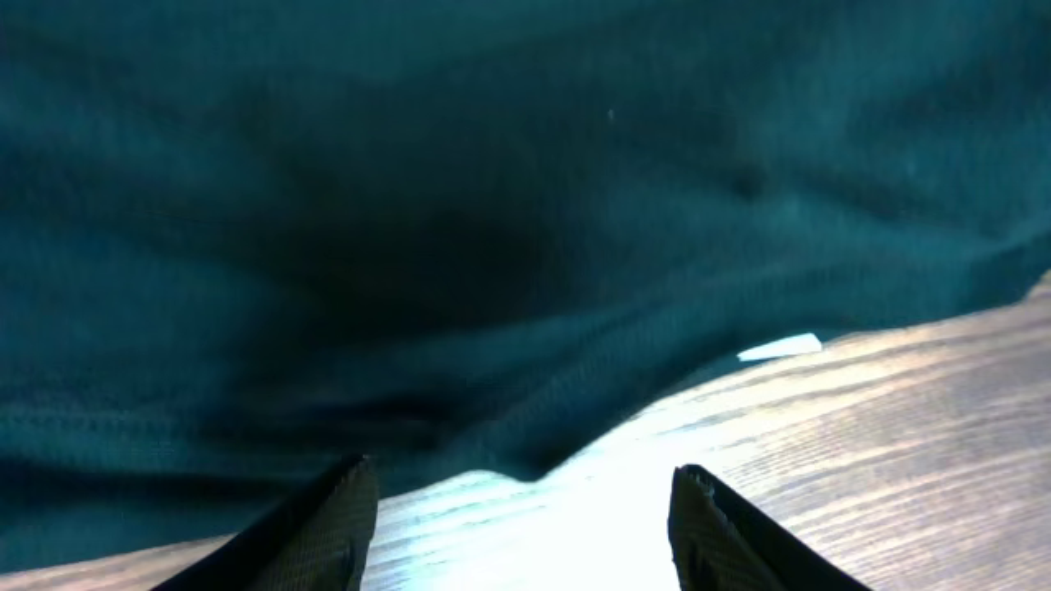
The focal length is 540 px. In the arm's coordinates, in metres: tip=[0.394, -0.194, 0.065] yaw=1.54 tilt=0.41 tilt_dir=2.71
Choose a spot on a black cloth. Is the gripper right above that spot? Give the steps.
Black cloth: at (411, 227)
Spot straight below the gripper: (486, 387)
Offset right in the image ≈ -0.022 m
Offset up in the image ≈ 0.048 m
Image right, in the arm's axes = (cos(yaw), sin(yaw)) = (cos(1.54), sin(1.54)) = (0.031, 1.000)
Image up, in the arm's axes = (-sin(yaw), cos(yaw)) = (-1.000, 0.031)
Move = offset right * image right + offset up * image up = -0.022 * (0.031, 1.000) + 0.048 * (-1.000, 0.031) = (-0.049, -0.021) m
Target = tip + move = (0.394, -0.194) + (-0.049, -0.021) = (0.345, -0.215) m
Length of the move = sqrt((-0.049)^2 + (-0.021)^2) = 0.053 m
Lined up (within 0.02 m)? 0.053 >= 0.02, so no
